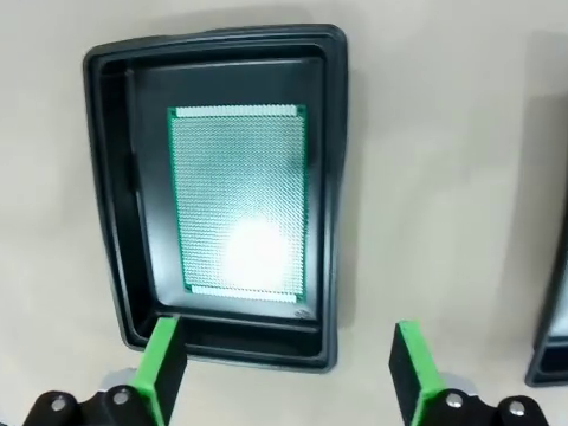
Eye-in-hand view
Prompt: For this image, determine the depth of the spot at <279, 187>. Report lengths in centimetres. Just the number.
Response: 23.7

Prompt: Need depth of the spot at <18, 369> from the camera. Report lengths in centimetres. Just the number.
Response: 34.8

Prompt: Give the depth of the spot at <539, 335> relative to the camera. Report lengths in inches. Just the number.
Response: 8.3

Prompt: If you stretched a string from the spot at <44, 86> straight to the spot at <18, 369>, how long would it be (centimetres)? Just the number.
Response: 28.5

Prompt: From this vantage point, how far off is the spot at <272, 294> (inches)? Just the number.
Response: 10.3

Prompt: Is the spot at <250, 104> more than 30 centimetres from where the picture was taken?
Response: no

